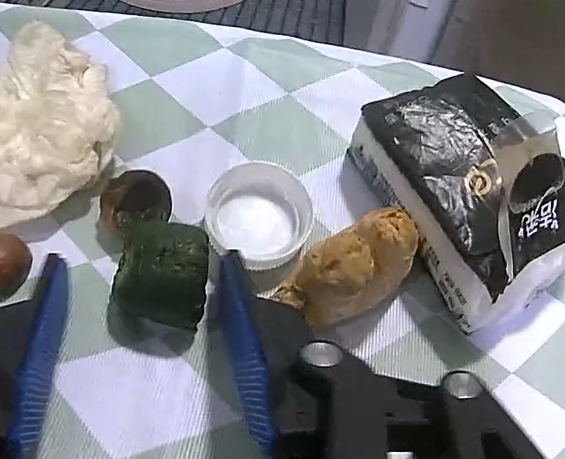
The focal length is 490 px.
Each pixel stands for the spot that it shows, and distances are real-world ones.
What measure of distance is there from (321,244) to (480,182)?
0.151 feet

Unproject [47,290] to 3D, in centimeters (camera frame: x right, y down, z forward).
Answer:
(-4.9, 1.4, 9.4)

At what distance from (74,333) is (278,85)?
0.348 feet

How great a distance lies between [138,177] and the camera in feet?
0.431

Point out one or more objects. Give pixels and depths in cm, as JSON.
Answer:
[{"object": "crumpled green wrapper", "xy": [161, 275], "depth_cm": 10.9}, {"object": "glossy black bag", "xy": [476, 190], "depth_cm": 12.2}]

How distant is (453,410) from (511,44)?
0.308m

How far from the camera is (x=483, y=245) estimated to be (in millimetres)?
117

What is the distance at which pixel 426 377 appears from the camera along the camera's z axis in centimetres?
12.3

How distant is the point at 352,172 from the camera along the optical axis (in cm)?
15.5

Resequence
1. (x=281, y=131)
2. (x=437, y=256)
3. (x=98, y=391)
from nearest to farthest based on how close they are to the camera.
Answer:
(x=98, y=391), (x=437, y=256), (x=281, y=131)

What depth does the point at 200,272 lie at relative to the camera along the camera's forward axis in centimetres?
11.1

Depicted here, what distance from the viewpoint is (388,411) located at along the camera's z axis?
0.080 meters

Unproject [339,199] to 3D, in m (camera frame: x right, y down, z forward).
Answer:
(0.018, -0.009, 0.150)

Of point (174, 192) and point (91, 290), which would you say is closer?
point (91, 290)

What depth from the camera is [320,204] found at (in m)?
0.148

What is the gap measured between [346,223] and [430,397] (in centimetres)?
7.0

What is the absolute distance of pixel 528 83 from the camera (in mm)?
273

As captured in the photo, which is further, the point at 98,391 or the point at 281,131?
the point at 281,131
